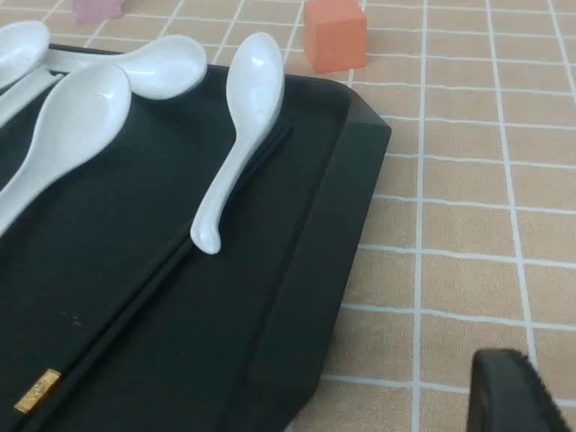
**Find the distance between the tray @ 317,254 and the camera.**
28.1 cm

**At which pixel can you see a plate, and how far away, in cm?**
No plate in view, so I can't say.

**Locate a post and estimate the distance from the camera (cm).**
I don't see the post anywhere in the frame.

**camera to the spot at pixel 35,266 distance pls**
30.7 cm

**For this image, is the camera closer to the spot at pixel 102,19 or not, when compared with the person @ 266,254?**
I can't spot any person.

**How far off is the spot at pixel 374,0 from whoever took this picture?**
51.5 cm

